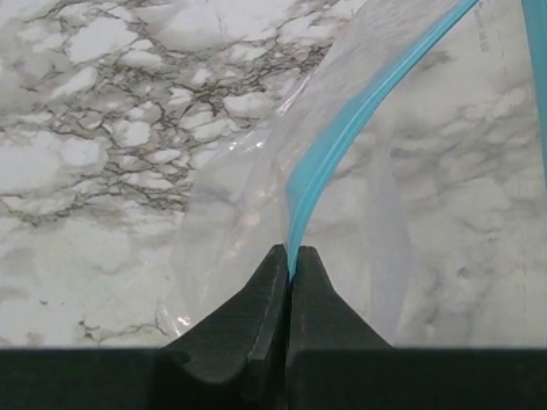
Prompt: Depth to the spot at [14, 255], please.
(a) 0.23 metres
(b) 0.07 metres
(c) 0.13 metres
(d) 0.40 metres
Response: (d)

Prompt: how far between the spot at [14, 255] and the spot at [78, 254]
(a) 0.13 metres
(b) 0.03 metres
(c) 0.05 metres
(d) 0.08 metres
Response: (c)

Prompt: Depth to the spot at [321, 10], please.
(a) 0.44 metres
(b) 0.21 metres
(c) 0.10 metres
(d) 0.92 metres
Response: (a)

Prompt: Work out how far the spot at [7, 107] is from the camera's viewpoint.
(a) 2.03 metres
(b) 0.45 metres
(c) 0.95 metres
(d) 4.34 metres
Response: (b)

Prompt: Quick one: depth of the spot at [519, 38]?
(a) 0.27 metres
(b) 0.61 metres
(c) 0.40 metres
Response: (c)

Prompt: What's the z-distance of the spot at [255, 71] from the camera?
(a) 0.90 metres
(b) 4.08 metres
(c) 1.92 metres
(d) 0.43 metres
Response: (d)

